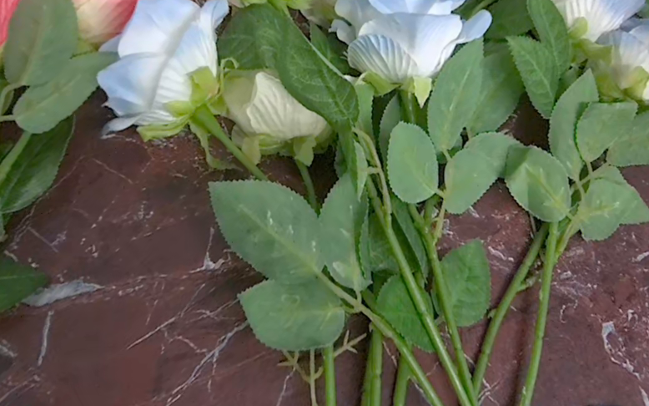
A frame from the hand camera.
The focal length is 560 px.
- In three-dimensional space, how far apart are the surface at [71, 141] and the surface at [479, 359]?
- about 0.245 m
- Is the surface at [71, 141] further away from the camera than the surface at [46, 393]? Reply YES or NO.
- YES
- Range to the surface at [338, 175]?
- about 0.297 m
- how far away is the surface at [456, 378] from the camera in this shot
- about 0.284 m
